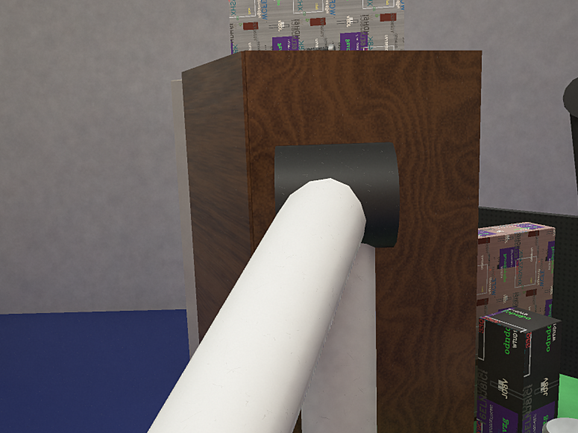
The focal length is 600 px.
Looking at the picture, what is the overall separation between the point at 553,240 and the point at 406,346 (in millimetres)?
383

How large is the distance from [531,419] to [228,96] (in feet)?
1.870

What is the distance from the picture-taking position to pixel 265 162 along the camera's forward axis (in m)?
0.603

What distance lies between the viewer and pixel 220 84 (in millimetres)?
662

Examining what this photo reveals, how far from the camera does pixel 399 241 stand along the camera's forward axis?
26.57 inches

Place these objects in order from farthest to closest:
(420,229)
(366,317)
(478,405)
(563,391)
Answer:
(563,391) > (478,405) > (420,229) > (366,317)

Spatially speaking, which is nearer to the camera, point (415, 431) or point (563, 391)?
point (415, 431)

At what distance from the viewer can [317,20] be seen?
2.255 ft

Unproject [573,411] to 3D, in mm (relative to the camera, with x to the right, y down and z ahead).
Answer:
(454, 310, 954)

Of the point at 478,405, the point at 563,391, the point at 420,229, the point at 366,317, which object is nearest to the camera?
the point at 366,317

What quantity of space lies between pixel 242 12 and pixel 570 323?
902 millimetres

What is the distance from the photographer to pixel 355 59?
621mm

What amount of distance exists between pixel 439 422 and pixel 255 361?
1.670 feet

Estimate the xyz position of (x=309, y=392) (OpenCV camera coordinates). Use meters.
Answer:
(0.017, 0.148, 0.504)

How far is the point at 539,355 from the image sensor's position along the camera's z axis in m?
0.779

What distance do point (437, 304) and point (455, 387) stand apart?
11.4 cm

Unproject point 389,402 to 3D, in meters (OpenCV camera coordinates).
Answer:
(0.118, 0.218, 0.704)

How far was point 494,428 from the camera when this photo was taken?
818 mm

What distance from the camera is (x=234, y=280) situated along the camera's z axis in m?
0.687

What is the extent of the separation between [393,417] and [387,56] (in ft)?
1.364

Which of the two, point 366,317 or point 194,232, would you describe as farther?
point 194,232

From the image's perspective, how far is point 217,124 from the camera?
69.1 centimetres

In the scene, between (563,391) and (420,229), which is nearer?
(420,229)
